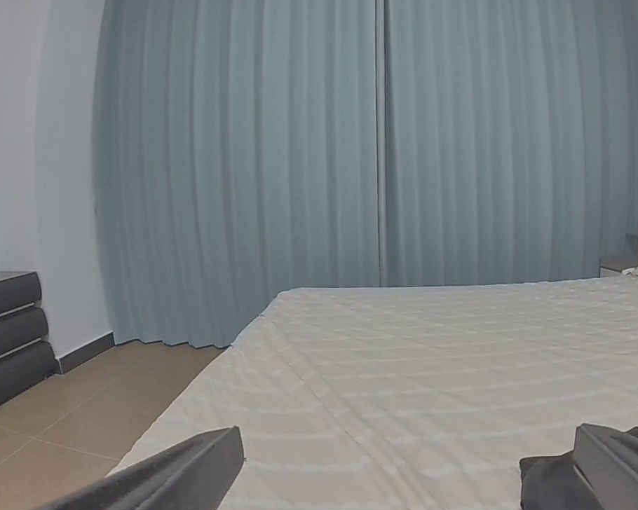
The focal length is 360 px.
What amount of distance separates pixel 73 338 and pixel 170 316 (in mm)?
584

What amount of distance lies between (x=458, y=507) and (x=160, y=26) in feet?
8.239

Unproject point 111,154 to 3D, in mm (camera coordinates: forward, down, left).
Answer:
(2062, -584, 1259)

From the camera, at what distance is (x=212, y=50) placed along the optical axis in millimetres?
1870

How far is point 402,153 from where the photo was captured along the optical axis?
1764mm

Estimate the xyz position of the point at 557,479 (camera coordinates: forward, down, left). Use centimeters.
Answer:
(33.0, 27.6, -27.1)

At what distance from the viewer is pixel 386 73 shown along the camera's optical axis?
1.729 meters

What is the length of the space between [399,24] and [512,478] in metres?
1.994

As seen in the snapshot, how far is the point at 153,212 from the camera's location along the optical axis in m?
2.056

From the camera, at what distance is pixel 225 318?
81.25 inches

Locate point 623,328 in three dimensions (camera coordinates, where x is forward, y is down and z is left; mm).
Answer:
(785, 214, -846)

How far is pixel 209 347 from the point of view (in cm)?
210.3

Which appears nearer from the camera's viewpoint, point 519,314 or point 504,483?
point 504,483

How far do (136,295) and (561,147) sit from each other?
2563 mm

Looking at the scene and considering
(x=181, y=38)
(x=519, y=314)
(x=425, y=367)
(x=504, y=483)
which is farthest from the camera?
(x=181, y=38)

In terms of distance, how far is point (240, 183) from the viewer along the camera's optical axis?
1.942 m

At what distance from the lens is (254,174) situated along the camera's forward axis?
192.1 cm

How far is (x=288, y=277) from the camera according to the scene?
1.962 m

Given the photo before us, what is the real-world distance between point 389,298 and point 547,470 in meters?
1.046

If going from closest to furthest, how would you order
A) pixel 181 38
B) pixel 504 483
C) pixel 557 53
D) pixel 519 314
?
pixel 504 483
pixel 519 314
pixel 557 53
pixel 181 38

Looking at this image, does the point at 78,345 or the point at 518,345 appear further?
the point at 78,345

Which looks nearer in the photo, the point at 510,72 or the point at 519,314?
the point at 519,314

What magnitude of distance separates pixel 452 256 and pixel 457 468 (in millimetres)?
1470
